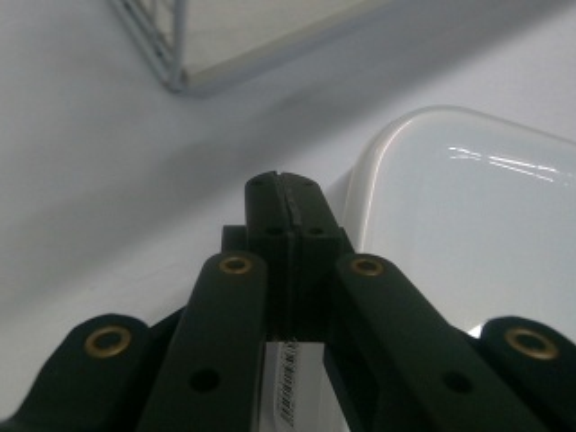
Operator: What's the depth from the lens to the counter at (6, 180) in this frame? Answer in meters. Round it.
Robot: 0.12
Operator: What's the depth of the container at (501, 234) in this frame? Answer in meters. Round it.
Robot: 0.18
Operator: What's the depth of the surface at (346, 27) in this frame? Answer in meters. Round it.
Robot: 0.18
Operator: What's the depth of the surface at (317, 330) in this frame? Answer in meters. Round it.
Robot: 0.09
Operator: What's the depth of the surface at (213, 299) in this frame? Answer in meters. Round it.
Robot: 0.07
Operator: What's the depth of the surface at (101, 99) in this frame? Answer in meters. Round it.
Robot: 0.14
